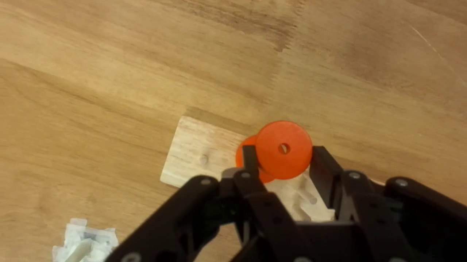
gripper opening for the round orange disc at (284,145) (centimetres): 3.3
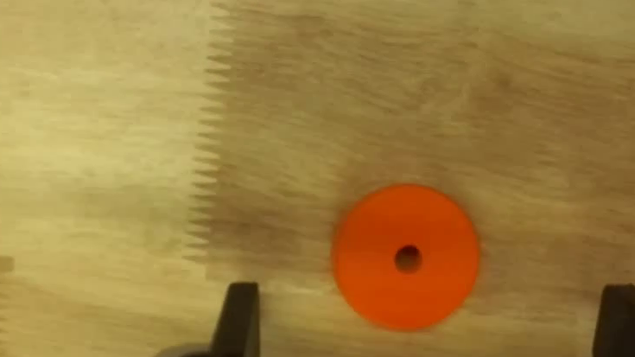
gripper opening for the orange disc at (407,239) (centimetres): 3.6
